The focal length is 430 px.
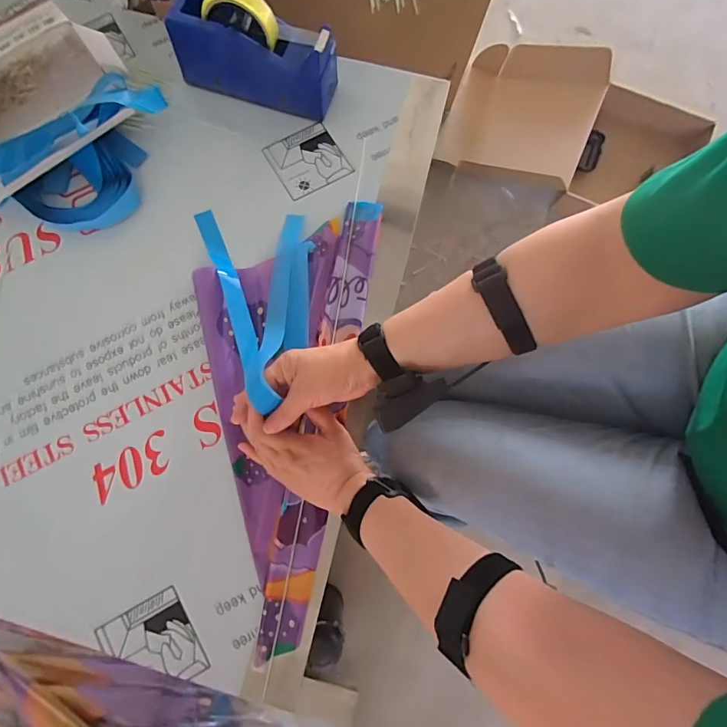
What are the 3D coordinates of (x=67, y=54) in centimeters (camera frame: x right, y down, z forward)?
(-40.2, -42.0, 52.4)

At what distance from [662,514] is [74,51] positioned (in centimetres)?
86.0

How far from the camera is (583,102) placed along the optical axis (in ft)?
3.415

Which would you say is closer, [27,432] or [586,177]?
[27,432]

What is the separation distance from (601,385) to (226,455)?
1.330ft

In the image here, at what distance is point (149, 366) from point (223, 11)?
0.428 metres

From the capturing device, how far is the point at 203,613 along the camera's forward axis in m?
0.465

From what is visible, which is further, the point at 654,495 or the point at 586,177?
the point at 586,177

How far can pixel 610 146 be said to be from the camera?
41.41 inches

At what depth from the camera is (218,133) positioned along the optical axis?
1.783 ft

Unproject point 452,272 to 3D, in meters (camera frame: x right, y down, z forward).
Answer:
(0.198, -0.214, 1.008)

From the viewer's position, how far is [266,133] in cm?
55.8

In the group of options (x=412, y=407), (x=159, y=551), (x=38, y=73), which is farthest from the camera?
(x=38, y=73)

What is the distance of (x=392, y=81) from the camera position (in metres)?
0.581

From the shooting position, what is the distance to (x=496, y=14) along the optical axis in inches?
42.80

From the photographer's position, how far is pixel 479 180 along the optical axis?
1.035 metres

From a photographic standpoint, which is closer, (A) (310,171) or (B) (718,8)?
(A) (310,171)

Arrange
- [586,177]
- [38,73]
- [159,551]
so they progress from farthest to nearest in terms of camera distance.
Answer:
[586,177] > [38,73] > [159,551]

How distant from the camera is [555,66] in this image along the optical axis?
103.6 centimetres

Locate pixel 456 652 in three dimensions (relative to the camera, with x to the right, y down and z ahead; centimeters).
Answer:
(6.1, 19.4, 31.5)

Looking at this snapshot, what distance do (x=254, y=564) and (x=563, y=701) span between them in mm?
319

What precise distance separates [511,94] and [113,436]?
1163 millimetres

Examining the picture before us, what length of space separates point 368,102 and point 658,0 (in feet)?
3.582
